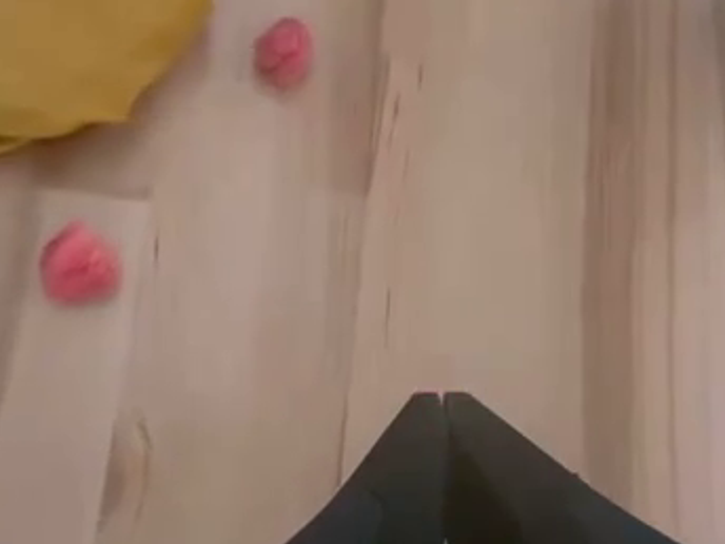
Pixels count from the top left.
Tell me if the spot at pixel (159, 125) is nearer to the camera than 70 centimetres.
Yes
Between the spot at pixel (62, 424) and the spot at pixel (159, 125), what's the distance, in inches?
Approximately 5.2 inches
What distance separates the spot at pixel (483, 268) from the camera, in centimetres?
Approximately 32.1 centimetres
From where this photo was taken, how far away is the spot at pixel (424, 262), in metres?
Approximately 0.314 metres
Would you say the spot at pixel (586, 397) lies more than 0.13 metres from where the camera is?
Yes
